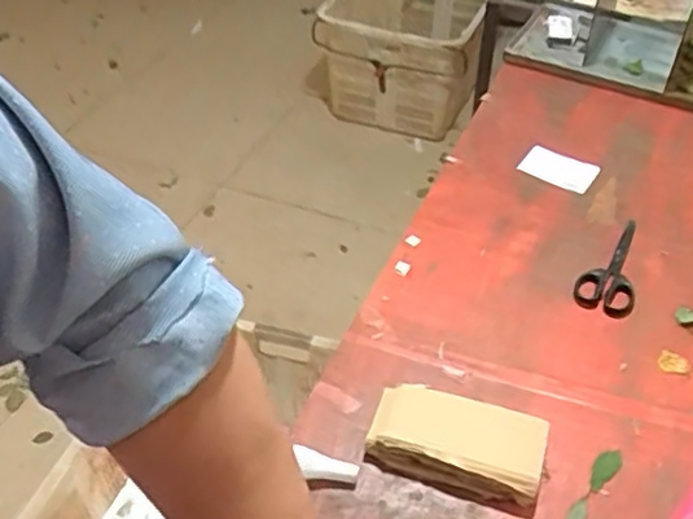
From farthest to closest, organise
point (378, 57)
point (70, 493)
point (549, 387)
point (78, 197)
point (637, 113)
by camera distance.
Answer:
point (378, 57) > point (70, 493) > point (637, 113) > point (549, 387) > point (78, 197)

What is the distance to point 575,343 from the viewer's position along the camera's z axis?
76.8cm

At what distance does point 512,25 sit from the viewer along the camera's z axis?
4.676 feet

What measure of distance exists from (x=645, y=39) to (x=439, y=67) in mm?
987

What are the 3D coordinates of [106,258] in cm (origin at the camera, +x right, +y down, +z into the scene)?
(-9.9, 0.0, 32.8)

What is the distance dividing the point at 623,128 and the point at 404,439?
2.140 feet

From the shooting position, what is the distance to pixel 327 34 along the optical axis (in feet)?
7.551

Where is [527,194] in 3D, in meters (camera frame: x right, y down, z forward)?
(0.233, -0.083, 0.964)

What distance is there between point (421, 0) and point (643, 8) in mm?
1414

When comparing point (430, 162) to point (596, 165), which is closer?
point (596, 165)

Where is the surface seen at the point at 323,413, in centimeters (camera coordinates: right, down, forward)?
(-2.1, 14.4, 70.8)

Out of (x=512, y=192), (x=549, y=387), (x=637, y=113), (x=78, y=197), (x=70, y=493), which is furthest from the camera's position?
(x=70, y=493)

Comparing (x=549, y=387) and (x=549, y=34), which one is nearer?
(x=549, y=387)

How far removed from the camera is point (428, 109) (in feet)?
7.517

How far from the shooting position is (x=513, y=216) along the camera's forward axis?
2.984 feet

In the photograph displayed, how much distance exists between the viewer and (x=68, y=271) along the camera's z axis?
32.8cm

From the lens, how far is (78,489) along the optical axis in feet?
4.061

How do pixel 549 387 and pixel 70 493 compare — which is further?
pixel 70 493

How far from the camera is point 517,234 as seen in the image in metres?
0.882

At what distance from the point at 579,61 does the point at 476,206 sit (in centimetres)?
43.1

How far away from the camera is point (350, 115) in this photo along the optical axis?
2441mm

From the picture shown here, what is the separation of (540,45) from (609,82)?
6.58 inches

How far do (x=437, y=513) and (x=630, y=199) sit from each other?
52.5 centimetres
